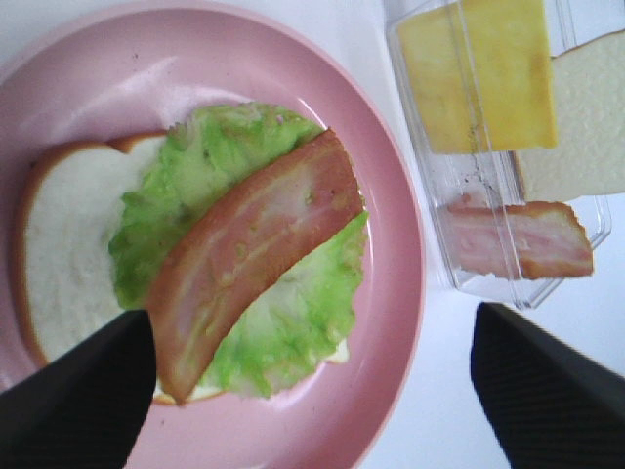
The TCP must translate sideways to align with the bread slice located at x=584, y=165, by 18.8 cm right.
Taken left-right from the claw, the plate located at x=124, y=70 is located 6.7 cm left.
Judging by the wrist camera, the tool tip reaches alignment with the plate located at x=124, y=70 by moving up.
For the fingertips to be even with the bread slice located at x=584, y=165, the arm must advance 21.4 cm.
The gripper's vertical error to the bacon strip located at x=291, y=205, expressed in its own frame, is 0.6 cm up.
